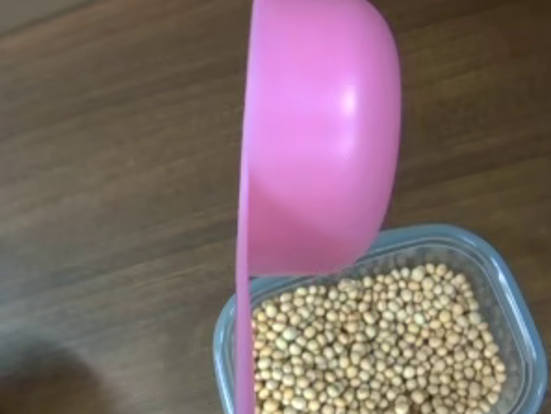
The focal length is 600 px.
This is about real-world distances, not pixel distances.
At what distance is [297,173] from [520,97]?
0.351 meters

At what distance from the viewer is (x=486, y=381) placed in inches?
12.77

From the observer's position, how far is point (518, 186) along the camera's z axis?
1.304 ft

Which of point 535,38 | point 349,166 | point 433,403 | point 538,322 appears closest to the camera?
point 349,166

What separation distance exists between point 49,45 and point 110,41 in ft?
0.177

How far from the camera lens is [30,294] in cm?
42.1

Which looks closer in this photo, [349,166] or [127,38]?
[349,166]

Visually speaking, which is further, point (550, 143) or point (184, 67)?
point (184, 67)

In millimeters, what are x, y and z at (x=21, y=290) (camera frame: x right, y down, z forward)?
(-184, 60, 423)

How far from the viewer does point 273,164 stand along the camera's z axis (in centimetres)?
11.2

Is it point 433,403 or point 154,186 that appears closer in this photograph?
point 433,403

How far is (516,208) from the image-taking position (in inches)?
15.44

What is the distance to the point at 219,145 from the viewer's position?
1.441 feet

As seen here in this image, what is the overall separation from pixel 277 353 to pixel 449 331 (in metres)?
0.099

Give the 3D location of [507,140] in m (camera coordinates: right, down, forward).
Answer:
(0.153, -0.044, 0.409)

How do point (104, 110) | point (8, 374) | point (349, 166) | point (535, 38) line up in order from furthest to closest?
point (104, 110) → point (535, 38) → point (8, 374) → point (349, 166)

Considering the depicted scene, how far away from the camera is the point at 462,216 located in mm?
396

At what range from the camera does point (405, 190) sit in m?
0.409

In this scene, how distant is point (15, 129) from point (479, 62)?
0.353m

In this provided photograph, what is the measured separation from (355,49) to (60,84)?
41.4 centimetres

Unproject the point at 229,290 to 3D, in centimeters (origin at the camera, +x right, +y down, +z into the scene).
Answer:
(-3.2, 5.6, 40.1)

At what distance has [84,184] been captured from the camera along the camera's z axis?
1.460 ft

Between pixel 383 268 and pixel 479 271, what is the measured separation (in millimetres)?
52
